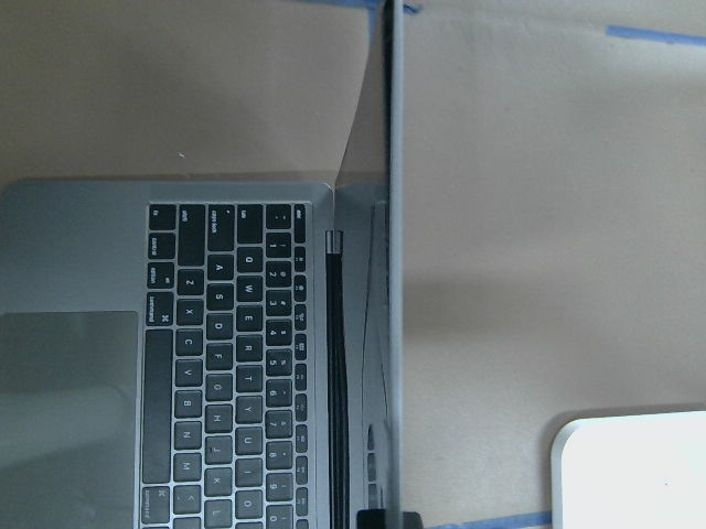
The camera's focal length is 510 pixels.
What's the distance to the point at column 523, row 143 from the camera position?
40.9 cm
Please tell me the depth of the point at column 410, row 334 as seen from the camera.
37.3 cm
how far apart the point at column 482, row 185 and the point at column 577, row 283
11.0 cm
